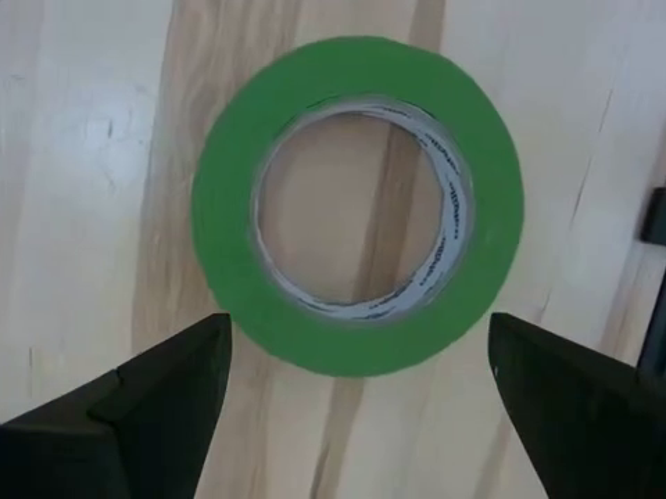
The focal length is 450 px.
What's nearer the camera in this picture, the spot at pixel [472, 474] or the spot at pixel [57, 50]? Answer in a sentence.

Of the spot at pixel [472, 474] and the spot at pixel [57, 50], nearest the camera position is the spot at pixel [57, 50].

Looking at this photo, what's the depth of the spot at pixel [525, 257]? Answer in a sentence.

The estimated depth of the spot at pixel [525, 257] from the camera is 208 millimeters.

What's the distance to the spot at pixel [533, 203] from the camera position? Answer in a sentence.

In camera coordinates, the spot at pixel [533, 203] has a depth of 204 millimeters.

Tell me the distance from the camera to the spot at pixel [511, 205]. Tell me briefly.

The spot at pixel [511, 205] sits 182 millimeters from the camera.

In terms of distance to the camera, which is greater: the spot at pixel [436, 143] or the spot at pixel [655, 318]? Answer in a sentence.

As for the spot at pixel [436, 143] and the spot at pixel [655, 318], the farther away is the spot at pixel [655, 318].

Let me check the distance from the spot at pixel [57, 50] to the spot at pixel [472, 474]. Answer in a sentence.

The direct distance between the spot at pixel [57, 50] and the spot at pixel [472, 474] works out to 268 millimeters.

